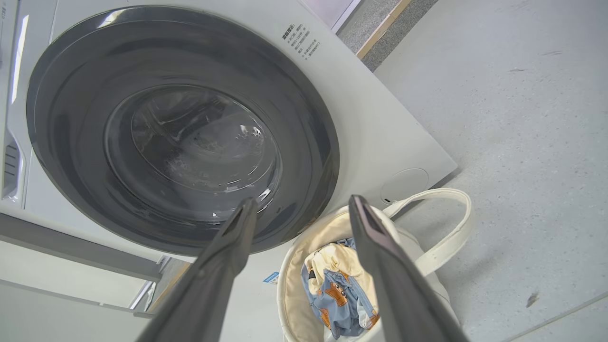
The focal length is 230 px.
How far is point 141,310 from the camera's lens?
1.952 metres

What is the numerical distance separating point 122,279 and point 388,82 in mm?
2512

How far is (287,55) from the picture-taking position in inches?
13.08

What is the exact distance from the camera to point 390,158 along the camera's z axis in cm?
47.7

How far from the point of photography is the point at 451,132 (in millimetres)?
607

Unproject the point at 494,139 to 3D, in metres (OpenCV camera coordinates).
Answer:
(0.429, -0.068, 0.512)

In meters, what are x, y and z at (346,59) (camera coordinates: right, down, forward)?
(0.065, -0.166, 0.347)

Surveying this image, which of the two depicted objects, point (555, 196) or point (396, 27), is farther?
point (396, 27)

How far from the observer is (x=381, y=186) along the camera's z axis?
523 mm

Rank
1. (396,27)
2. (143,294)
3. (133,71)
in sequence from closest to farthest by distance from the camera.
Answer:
(133,71)
(396,27)
(143,294)

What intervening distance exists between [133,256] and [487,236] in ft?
7.814

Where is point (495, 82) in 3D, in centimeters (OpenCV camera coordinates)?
(48.5, -22.0, 57.1)

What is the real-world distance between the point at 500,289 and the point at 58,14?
2.505 ft

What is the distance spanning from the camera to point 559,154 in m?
0.405

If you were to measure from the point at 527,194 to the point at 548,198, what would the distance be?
0.032 metres

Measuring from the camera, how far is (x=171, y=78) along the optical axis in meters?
0.322

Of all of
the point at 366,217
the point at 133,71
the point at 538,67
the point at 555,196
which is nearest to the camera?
the point at 366,217

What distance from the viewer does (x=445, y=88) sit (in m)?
0.690

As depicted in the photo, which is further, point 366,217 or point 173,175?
point 173,175

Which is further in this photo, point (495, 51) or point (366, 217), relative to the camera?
point (495, 51)

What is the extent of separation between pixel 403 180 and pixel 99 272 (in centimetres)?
246.2

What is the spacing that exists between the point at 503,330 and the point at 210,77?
0.595 metres

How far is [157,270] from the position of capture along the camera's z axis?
6.548 feet
